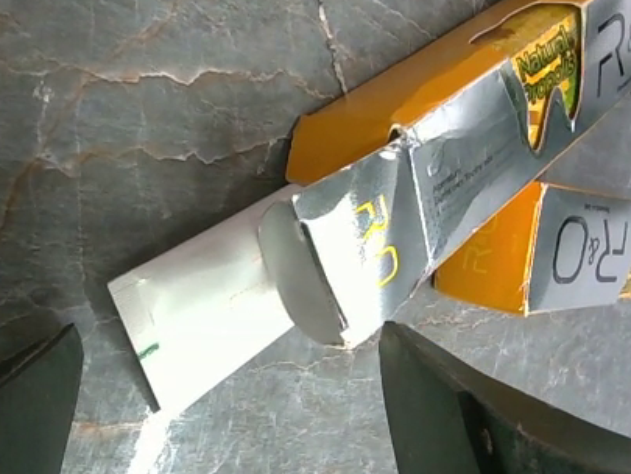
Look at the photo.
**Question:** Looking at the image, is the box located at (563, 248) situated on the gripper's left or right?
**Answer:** Right

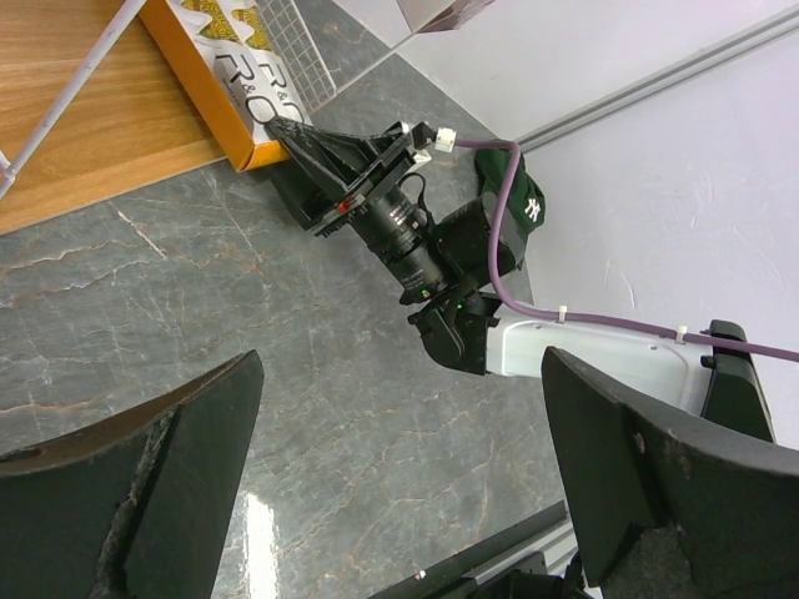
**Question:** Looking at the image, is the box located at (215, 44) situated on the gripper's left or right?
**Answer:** Left

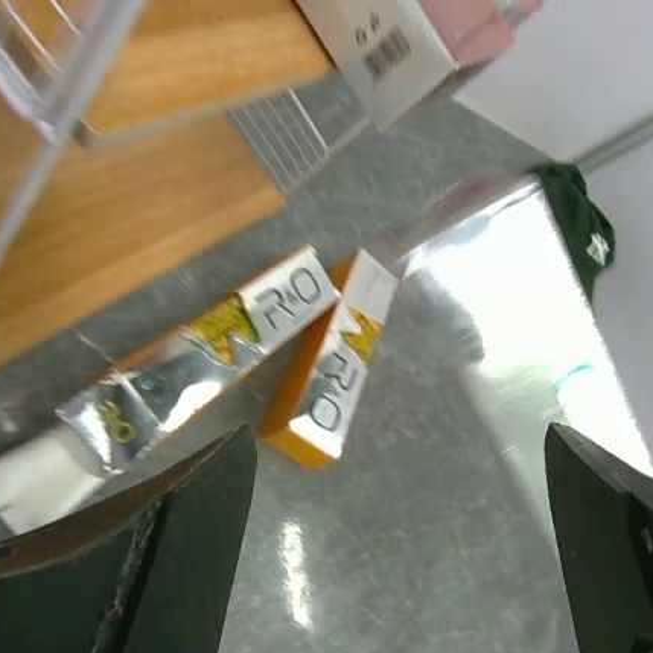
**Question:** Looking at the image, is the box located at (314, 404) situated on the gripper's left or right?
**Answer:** Left

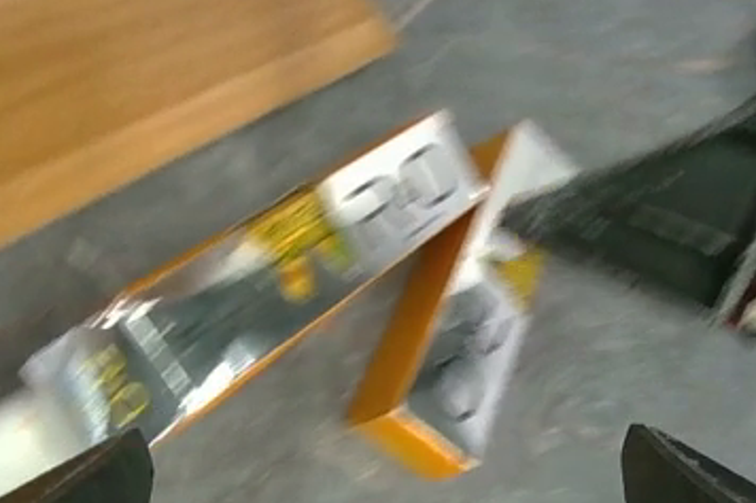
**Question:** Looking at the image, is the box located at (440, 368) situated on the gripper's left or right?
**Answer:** Right

